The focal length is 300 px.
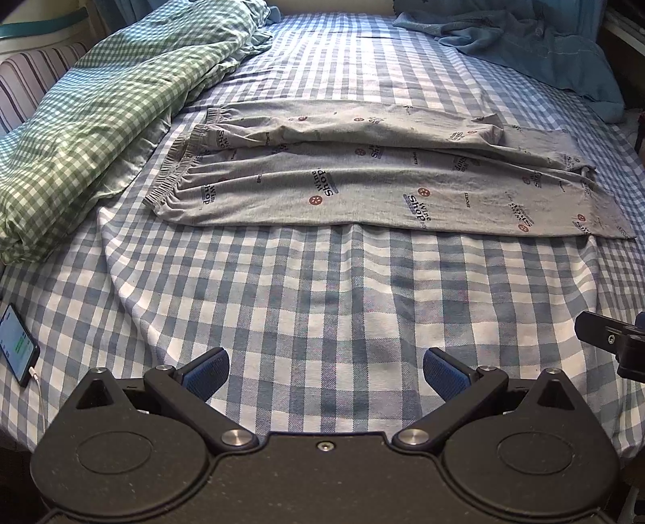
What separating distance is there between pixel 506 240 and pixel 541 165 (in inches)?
8.70

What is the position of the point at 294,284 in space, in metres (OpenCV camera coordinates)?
(-0.034, 0.006, 0.327)

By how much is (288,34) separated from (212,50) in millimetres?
378

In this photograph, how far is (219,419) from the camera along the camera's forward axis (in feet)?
0.220

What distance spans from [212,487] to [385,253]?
31.9 centimetres

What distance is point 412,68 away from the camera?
589mm

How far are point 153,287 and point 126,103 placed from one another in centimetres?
37.0

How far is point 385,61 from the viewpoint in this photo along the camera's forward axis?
608mm

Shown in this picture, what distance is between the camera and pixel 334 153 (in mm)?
421

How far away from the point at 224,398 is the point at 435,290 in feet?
0.818

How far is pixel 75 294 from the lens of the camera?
325 mm

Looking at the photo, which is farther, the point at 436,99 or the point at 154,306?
the point at 436,99

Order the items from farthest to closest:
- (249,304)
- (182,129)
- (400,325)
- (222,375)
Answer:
1. (182,129)
2. (249,304)
3. (400,325)
4. (222,375)

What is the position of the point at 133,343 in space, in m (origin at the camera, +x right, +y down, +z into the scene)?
(-0.224, 0.076, 0.293)

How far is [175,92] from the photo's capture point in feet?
1.491

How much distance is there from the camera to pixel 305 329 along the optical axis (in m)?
0.302

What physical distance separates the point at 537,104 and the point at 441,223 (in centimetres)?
58.7

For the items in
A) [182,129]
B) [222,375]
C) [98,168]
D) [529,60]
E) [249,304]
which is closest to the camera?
[222,375]

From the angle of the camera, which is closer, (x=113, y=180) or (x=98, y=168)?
(x=98, y=168)

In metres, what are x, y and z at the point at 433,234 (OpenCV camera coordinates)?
(0.134, -0.055, 0.356)

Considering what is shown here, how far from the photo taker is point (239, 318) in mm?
309

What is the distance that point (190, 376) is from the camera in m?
0.102

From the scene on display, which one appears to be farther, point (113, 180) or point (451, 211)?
point (113, 180)
